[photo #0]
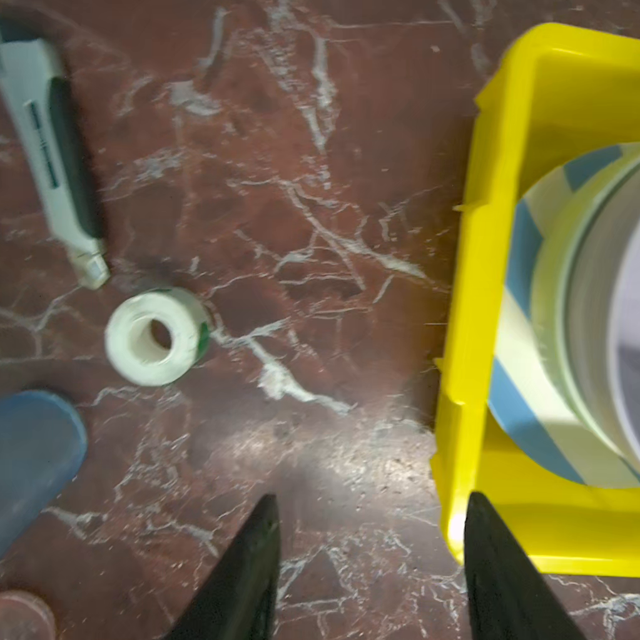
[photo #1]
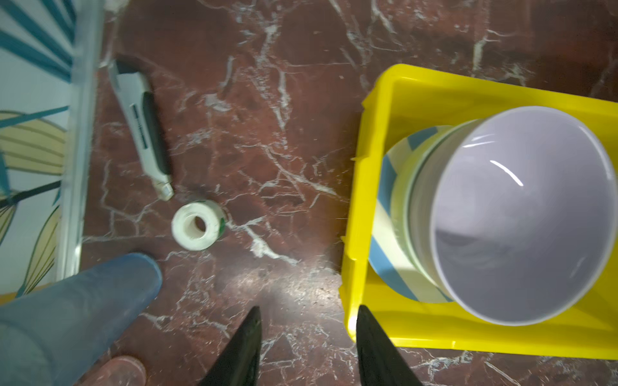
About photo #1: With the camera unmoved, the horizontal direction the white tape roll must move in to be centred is right.
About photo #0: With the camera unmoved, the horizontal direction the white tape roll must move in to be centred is right.
